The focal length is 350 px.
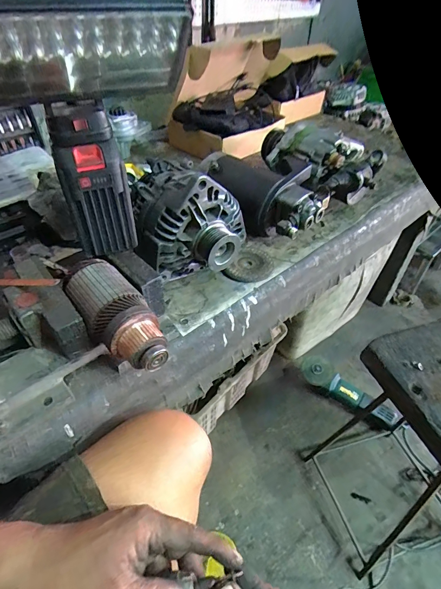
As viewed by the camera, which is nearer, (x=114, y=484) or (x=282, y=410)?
(x=114, y=484)

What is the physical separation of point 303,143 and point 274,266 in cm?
28.1

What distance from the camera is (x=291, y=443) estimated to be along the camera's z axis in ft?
3.14

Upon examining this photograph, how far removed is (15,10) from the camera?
26.2 centimetres

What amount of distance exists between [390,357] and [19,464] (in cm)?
54.6

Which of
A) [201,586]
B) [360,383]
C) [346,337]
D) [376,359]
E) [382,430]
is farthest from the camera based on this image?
[346,337]

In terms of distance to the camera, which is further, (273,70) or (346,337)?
(346,337)

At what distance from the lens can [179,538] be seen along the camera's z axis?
29.6 centimetres

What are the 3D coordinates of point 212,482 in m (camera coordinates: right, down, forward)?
(-0.020, 0.474, 0.879)

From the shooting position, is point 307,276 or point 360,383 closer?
point 307,276

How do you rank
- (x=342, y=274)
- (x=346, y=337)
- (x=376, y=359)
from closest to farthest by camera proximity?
(x=376, y=359) < (x=342, y=274) < (x=346, y=337)

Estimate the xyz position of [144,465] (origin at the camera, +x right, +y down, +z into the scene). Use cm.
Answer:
(-8.3, 18.5, 37.9)

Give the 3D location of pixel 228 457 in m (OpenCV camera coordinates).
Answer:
(0.021, 0.429, 0.921)

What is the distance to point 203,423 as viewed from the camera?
0.78m

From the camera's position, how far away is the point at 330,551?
78.4cm

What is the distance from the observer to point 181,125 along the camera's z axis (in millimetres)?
885

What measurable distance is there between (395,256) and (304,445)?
66.3 centimetres

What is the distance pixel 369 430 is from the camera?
3.196 feet

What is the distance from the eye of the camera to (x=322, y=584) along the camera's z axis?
74.1 cm

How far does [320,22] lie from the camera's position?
132.4 centimetres

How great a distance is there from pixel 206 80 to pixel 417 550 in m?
1.20

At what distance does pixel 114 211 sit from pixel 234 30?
1.01 meters

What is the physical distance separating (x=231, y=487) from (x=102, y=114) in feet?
2.79
